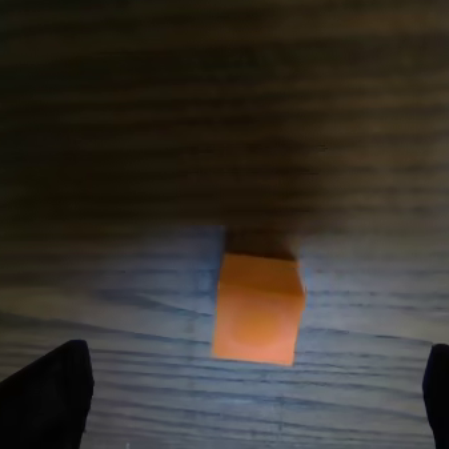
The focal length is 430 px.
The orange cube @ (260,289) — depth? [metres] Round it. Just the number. 0.13
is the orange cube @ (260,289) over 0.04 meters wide No
